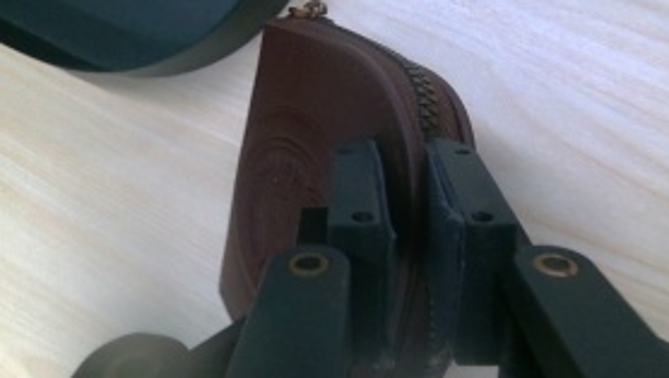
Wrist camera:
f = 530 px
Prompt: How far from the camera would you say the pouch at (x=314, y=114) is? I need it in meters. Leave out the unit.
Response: 0.160

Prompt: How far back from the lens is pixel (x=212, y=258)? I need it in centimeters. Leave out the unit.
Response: 20.8

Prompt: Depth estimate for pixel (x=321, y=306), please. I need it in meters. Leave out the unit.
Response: 0.065

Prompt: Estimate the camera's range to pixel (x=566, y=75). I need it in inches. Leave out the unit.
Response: 6.5

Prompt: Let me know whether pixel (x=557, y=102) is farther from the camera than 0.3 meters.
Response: No.

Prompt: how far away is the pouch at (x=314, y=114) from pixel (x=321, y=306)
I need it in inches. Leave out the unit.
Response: 4.0

